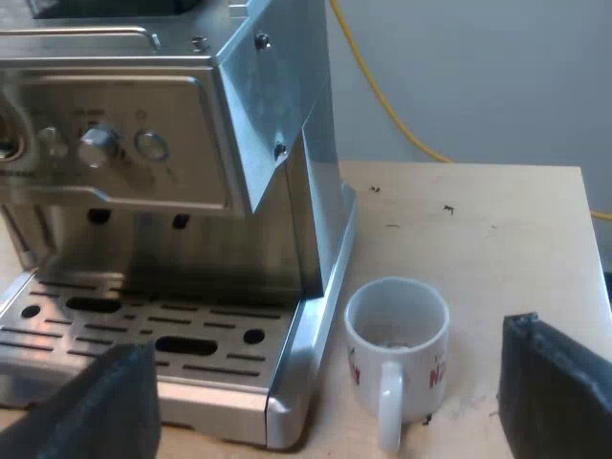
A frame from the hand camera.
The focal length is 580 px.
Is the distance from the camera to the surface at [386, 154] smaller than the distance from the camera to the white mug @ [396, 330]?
No
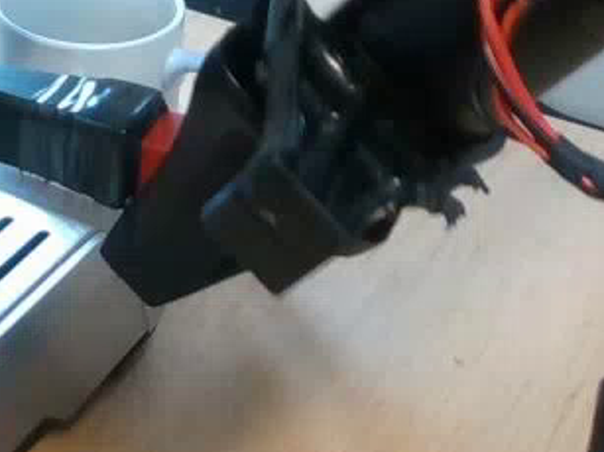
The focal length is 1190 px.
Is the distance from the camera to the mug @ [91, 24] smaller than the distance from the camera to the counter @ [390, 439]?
No
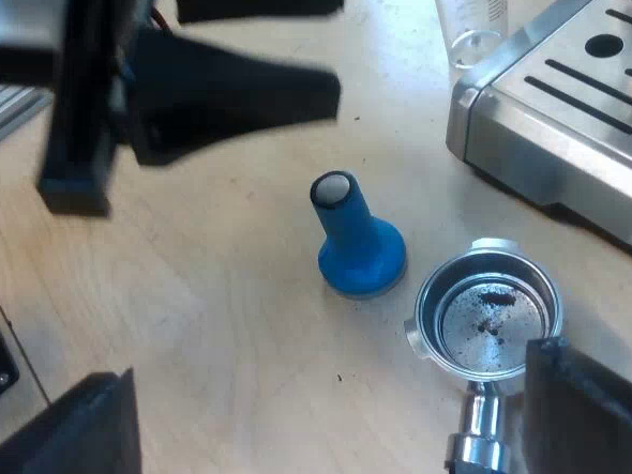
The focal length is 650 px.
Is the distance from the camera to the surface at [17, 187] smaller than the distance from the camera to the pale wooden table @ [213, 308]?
No
